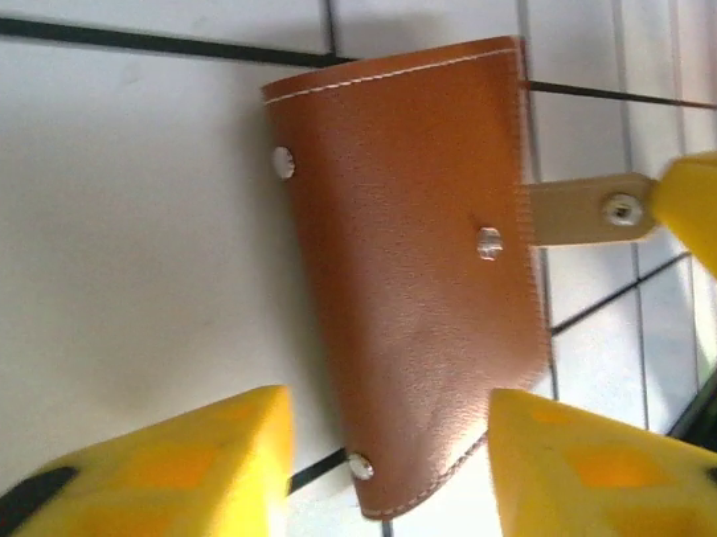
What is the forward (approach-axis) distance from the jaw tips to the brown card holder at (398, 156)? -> Around 4.3 cm.
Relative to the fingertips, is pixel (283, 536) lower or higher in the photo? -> Lower.
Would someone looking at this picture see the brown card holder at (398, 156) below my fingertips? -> No.
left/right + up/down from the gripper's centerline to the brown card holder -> Right: 0.3 cm / up: 3.3 cm.
